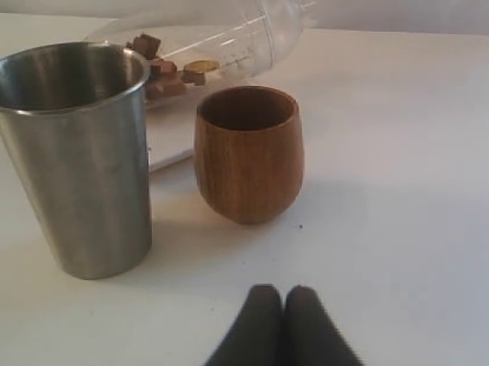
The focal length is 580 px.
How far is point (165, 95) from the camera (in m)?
0.515
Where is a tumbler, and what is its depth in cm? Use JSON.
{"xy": [78, 161], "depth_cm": 29.3}
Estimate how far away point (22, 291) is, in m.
0.347
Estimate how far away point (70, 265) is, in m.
0.350
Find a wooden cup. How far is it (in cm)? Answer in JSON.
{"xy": [250, 157], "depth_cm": 34.9}
